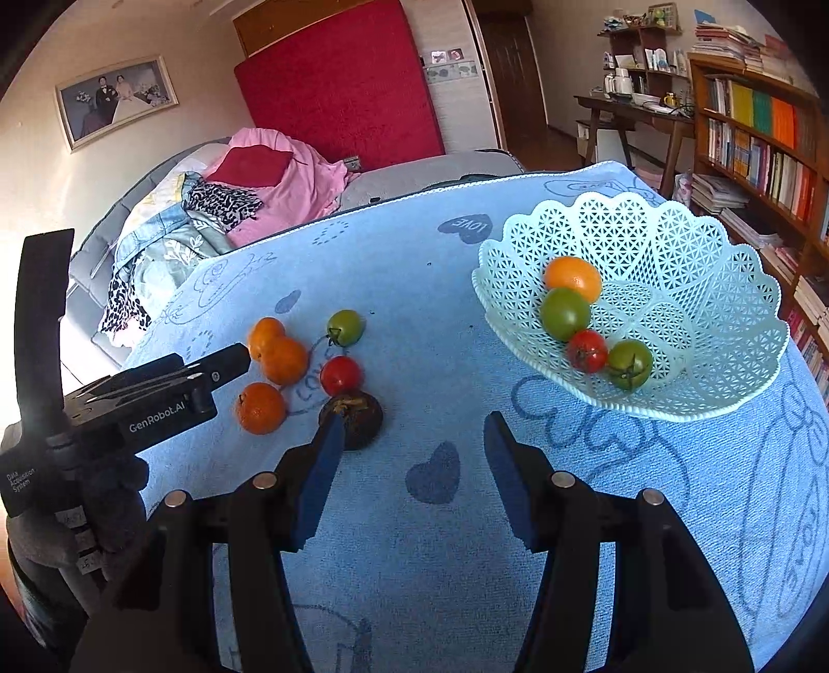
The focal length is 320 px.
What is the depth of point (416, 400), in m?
0.202
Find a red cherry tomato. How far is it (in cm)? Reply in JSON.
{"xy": [341, 375], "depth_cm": 20.7}
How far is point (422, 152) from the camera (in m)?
2.567
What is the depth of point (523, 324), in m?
0.195
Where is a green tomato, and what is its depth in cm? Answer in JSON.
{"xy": [565, 311], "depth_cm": 17.9}
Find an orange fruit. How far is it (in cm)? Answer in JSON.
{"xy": [260, 410], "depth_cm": 19.6}
